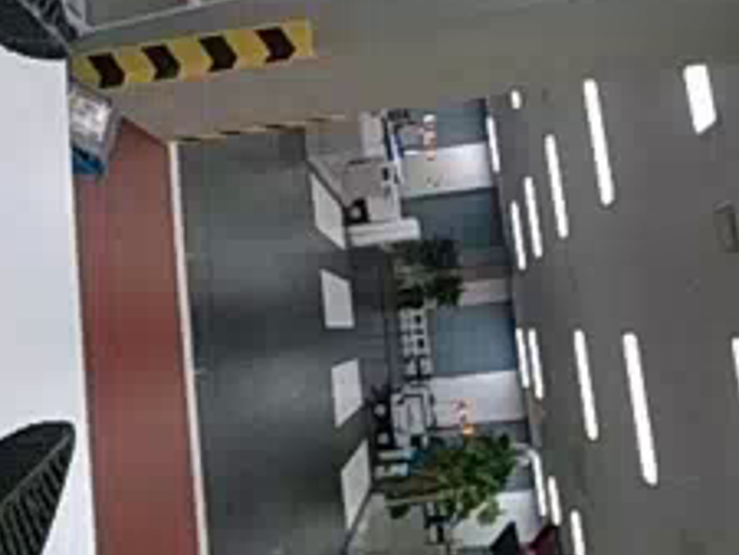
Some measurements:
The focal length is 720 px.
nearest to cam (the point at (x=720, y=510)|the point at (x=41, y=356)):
the point at (x=41, y=356)
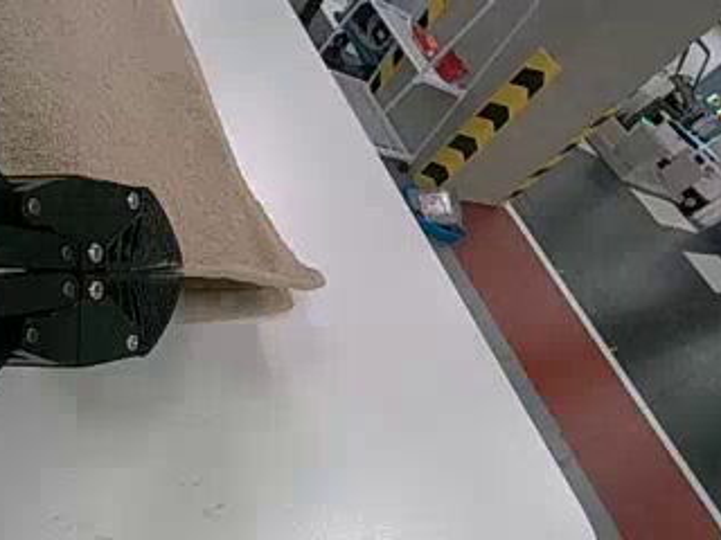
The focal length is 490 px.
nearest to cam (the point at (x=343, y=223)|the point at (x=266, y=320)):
the point at (x=266, y=320)
